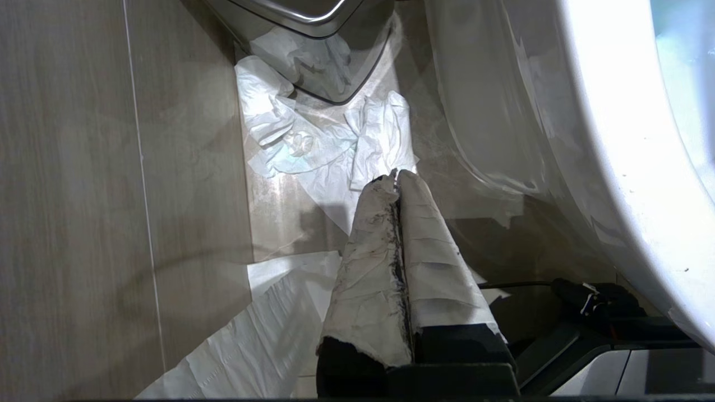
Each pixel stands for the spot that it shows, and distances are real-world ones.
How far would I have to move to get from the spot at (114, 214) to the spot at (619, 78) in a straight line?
36.4 cm.

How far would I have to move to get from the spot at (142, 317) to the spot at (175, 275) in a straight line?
6.5 cm.

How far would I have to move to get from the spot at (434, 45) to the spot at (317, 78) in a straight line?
20.6 cm.

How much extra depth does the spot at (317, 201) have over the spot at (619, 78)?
43.6 cm.

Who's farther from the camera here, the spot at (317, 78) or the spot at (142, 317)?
The spot at (317, 78).

